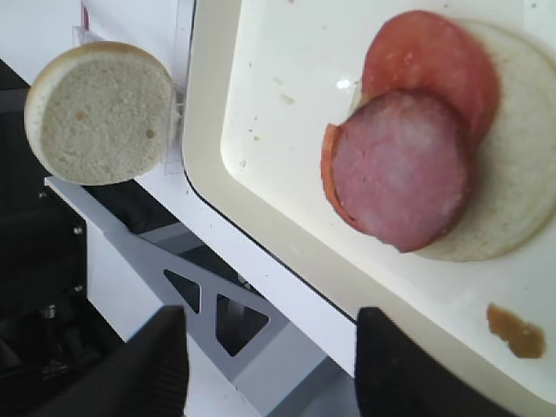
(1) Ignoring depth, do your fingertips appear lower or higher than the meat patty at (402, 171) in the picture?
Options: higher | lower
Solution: lower
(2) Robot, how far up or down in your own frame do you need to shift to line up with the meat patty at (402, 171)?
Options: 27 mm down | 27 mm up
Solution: 27 mm up
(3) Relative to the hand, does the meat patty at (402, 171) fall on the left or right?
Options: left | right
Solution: right
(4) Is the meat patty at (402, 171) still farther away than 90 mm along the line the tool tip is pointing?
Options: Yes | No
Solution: No
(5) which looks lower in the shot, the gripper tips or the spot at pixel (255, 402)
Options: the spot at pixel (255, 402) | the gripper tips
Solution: the spot at pixel (255, 402)
